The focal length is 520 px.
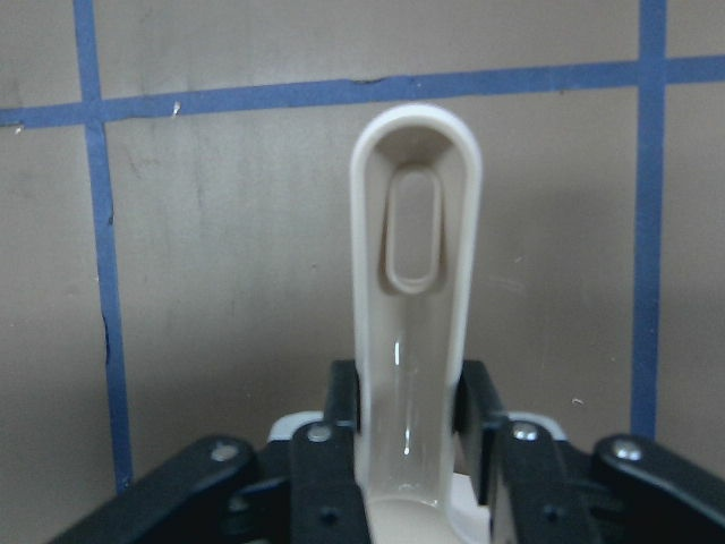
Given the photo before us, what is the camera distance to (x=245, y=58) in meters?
0.223

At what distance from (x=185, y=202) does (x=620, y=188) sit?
0.182 meters

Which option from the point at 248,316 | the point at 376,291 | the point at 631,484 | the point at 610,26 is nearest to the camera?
the point at 631,484

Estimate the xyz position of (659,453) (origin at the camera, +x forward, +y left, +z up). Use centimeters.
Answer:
(10.0, -5.6, -3.5)

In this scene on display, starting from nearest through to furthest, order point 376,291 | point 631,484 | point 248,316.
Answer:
point 631,484, point 376,291, point 248,316

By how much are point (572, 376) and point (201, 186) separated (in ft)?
0.581

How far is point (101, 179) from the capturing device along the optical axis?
0.239 m

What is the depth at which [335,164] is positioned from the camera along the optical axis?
22.1 centimetres

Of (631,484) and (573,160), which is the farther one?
(573,160)

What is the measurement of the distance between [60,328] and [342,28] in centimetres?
18.9

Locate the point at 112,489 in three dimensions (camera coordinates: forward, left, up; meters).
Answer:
(0.254, 0.124, -0.106)

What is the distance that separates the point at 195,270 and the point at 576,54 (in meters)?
0.181

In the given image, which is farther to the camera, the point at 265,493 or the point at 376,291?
the point at 376,291

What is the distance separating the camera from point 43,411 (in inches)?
10.07

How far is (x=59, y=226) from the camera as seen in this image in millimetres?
245

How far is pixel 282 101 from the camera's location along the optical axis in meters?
0.222

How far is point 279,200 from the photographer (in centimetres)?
22.6

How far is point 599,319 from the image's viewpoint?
20.9cm

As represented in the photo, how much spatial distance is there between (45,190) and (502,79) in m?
0.210

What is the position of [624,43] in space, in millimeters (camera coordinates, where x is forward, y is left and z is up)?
(198, -98, 86)

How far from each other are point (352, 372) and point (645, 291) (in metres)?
0.131

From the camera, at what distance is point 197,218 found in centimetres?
23.3
